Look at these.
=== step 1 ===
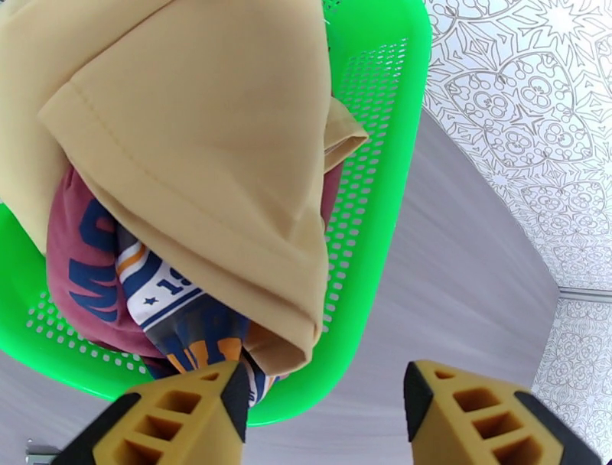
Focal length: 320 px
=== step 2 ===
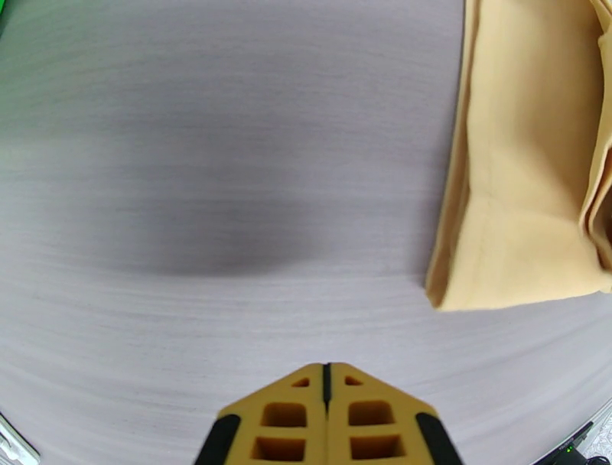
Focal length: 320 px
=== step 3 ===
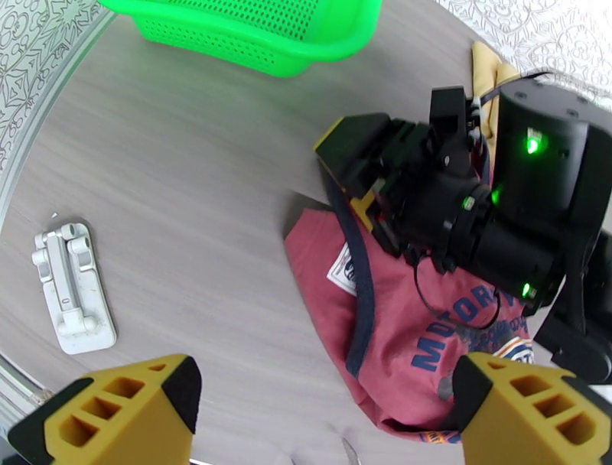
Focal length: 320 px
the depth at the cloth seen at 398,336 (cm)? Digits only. 27.9
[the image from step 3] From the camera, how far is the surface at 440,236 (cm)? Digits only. 18.5
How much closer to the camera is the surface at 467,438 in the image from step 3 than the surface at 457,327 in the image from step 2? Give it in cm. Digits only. 7.6
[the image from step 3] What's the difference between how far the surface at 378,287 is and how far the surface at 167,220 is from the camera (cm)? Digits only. 4.4
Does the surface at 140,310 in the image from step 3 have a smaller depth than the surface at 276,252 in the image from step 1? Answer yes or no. No.
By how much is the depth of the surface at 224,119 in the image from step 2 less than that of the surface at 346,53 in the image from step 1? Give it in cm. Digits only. 18.1
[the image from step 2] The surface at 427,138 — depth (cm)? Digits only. 12.5
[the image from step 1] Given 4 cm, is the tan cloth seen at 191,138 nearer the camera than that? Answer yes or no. No.
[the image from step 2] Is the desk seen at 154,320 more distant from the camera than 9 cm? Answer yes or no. Yes.
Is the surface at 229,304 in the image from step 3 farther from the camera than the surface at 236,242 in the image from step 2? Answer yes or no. Yes.
